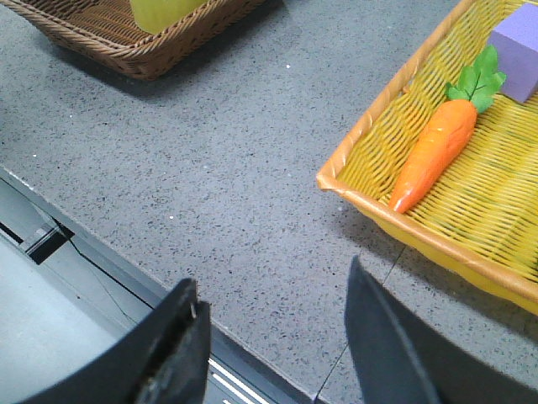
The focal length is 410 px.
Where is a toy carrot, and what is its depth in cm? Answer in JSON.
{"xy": [445, 135], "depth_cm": 35.9}
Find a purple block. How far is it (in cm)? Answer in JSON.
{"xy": [514, 38], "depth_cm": 38.9}
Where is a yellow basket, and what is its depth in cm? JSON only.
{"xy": [475, 223], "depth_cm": 34.2}
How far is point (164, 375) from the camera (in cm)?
7.2
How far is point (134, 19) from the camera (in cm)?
54.3
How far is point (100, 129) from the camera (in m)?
0.43
